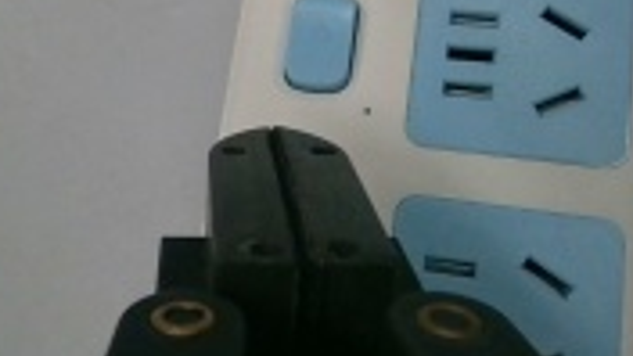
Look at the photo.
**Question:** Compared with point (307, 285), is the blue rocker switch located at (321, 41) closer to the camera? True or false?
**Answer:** False

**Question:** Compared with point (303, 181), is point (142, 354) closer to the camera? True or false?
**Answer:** True

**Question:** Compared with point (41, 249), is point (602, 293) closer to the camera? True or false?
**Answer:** True

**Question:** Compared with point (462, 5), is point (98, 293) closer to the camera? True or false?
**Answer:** False

